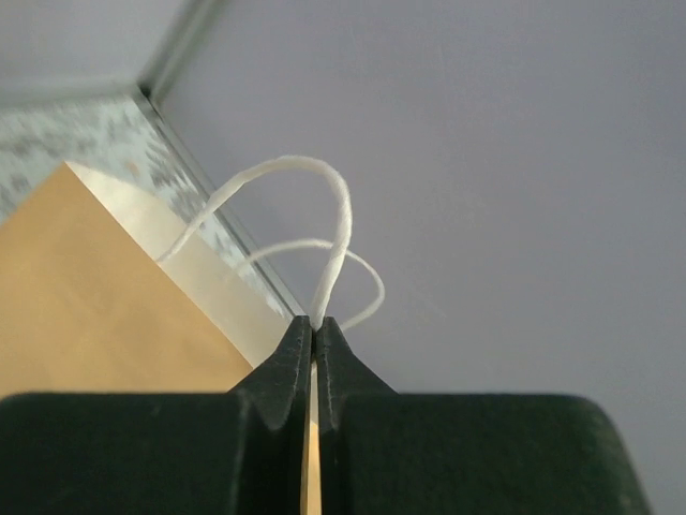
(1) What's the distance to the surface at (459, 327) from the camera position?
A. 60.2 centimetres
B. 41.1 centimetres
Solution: A.
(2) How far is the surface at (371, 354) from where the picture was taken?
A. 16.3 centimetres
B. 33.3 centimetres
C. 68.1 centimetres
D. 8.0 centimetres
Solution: C.
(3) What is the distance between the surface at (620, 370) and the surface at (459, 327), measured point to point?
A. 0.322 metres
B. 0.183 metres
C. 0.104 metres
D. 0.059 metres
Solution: B.
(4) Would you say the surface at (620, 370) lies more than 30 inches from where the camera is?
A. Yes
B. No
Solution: B.
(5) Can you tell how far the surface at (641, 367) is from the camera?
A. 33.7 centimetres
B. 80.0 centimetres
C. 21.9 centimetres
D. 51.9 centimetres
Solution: D.
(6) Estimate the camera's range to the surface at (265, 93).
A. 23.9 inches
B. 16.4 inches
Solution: A.
